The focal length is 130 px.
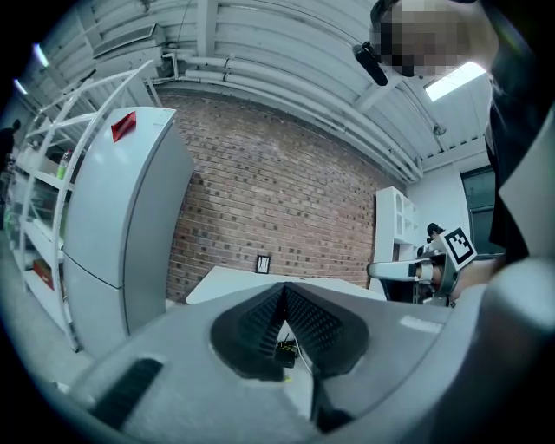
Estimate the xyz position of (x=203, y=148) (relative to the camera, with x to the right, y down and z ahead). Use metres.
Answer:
(-0.721, -0.665, 1.025)

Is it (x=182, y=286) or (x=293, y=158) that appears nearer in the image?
(x=182, y=286)

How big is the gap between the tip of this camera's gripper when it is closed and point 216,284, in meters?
0.699

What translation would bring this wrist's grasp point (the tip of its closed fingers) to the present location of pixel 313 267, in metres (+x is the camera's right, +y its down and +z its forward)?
(0.308, 0.410, 1.119)

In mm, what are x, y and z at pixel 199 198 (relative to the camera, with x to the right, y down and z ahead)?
(-677, -186, 986)

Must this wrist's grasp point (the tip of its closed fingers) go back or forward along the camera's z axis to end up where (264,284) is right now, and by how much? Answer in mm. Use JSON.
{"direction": "forward", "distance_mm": 698}

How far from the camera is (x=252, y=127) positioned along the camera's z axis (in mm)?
1199

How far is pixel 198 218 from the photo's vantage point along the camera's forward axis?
0.967 meters

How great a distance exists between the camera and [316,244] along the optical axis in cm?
126.6

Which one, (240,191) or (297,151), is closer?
(240,191)

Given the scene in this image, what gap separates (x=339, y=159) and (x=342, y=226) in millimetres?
852

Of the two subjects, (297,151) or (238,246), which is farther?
(297,151)

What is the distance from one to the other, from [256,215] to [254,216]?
0.017 metres

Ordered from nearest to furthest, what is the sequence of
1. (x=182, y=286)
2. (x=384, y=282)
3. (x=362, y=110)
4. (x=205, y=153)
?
(x=384, y=282) < (x=182, y=286) < (x=205, y=153) < (x=362, y=110)

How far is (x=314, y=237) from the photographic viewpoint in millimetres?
1269

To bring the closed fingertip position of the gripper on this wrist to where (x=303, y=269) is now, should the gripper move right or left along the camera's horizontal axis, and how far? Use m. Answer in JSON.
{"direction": "right", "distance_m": 0.199}

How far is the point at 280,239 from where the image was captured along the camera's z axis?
1.160 m

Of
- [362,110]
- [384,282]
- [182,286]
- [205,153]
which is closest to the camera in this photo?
[384,282]

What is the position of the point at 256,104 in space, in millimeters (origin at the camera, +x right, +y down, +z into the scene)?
(-296, -1379, 1247)

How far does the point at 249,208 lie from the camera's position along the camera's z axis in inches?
43.52

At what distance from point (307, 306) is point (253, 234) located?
1.042m

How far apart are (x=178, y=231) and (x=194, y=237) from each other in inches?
5.85

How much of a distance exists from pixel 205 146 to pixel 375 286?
94.07 inches

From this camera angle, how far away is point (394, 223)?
127.2 cm

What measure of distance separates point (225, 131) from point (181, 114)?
588 millimetres

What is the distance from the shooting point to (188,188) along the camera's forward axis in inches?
37.84

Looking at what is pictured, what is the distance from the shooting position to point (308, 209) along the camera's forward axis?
128.2 cm
